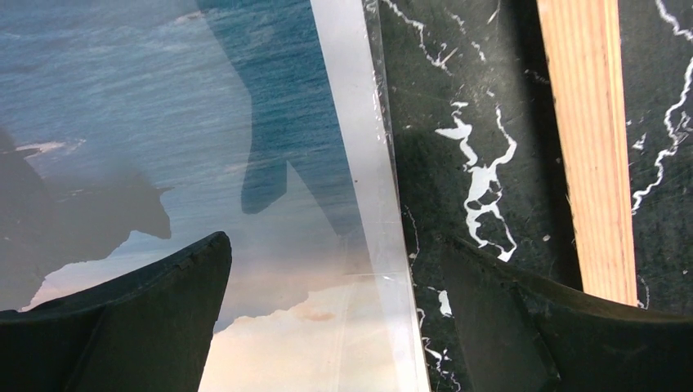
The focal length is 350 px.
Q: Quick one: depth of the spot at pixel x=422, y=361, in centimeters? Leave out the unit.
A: 20.7
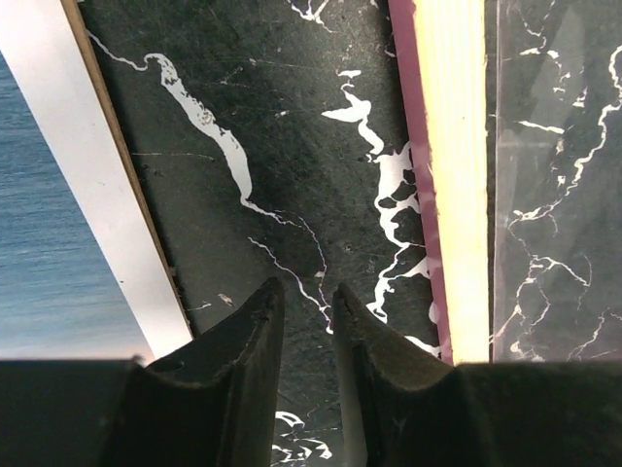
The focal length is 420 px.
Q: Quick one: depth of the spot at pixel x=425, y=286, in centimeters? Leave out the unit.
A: 17.2
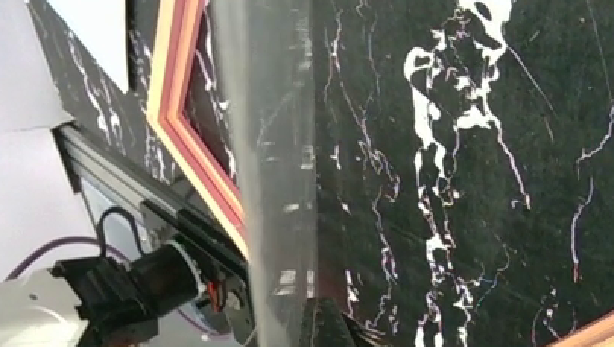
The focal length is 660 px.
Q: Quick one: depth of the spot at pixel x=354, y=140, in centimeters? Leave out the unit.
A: 37.7
